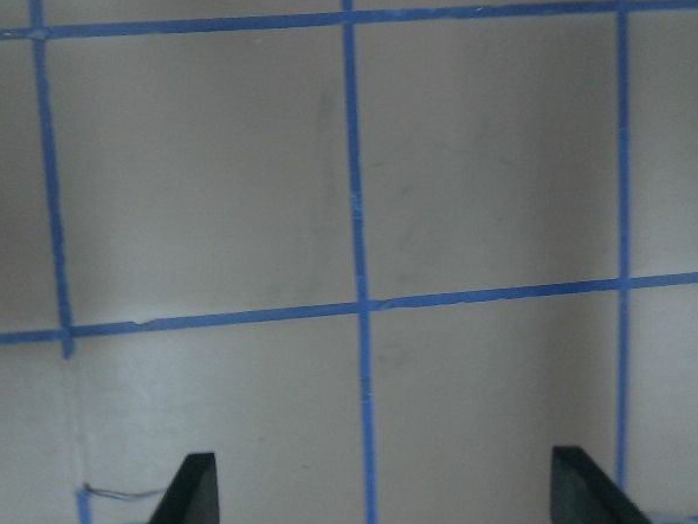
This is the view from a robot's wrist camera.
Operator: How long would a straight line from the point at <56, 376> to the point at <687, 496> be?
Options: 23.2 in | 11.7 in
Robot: 23.2 in
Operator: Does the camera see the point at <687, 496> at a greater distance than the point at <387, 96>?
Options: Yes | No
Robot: Yes
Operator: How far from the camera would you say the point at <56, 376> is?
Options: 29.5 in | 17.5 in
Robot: 17.5 in
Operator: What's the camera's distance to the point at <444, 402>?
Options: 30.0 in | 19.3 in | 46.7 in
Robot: 19.3 in
